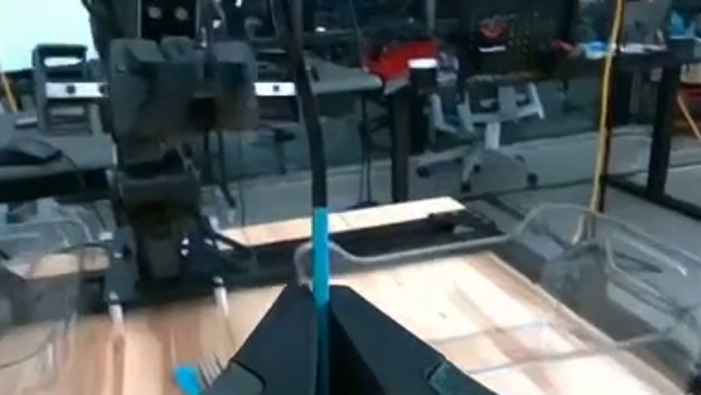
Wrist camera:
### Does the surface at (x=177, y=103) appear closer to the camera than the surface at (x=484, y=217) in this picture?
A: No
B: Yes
B

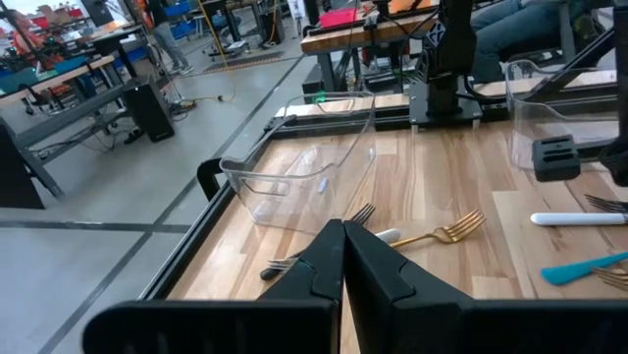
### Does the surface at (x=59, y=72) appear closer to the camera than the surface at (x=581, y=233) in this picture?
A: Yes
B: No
B

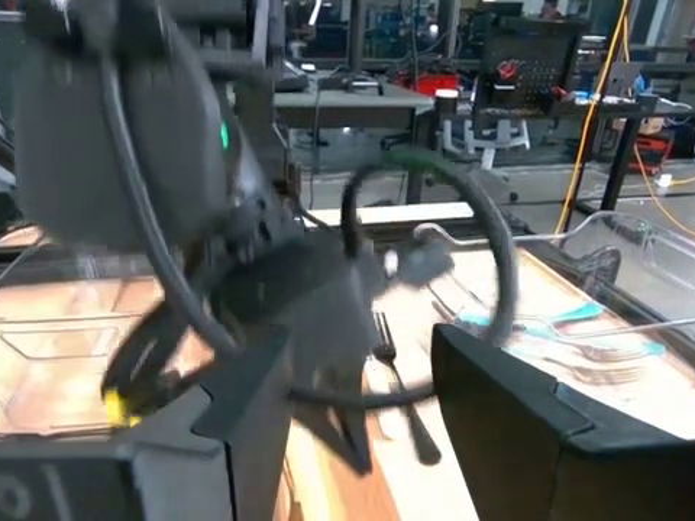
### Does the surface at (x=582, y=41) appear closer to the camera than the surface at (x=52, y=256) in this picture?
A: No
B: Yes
A

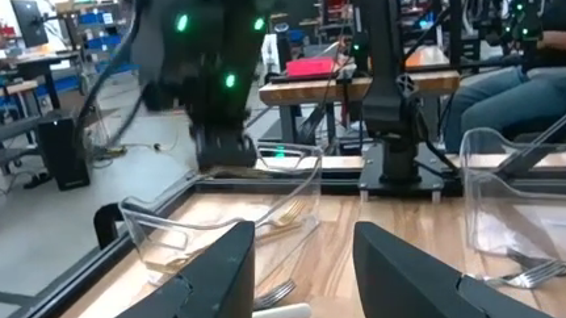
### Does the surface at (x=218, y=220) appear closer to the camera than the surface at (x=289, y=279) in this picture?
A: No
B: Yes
A

